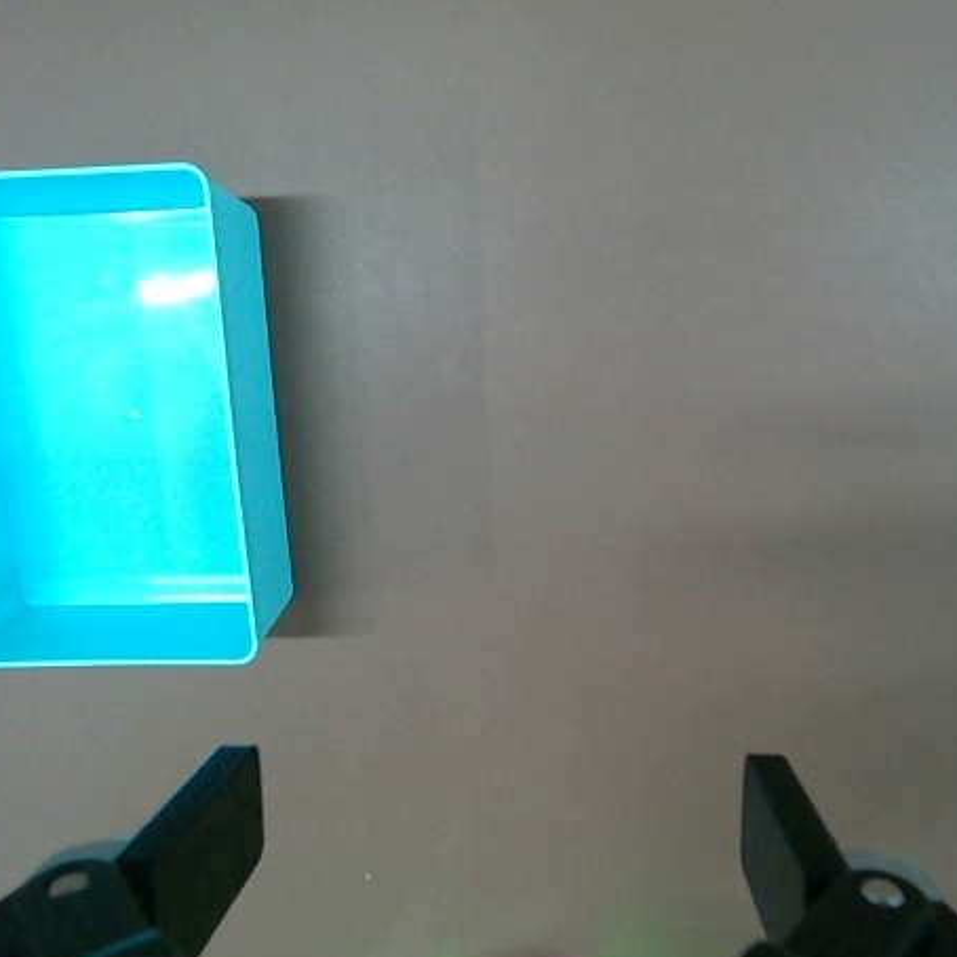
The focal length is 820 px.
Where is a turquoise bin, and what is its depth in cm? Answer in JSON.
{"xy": [76, 409], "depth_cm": 62.0}
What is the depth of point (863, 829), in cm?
67.0
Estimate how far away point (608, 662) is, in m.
0.647
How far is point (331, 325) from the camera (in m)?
0.602
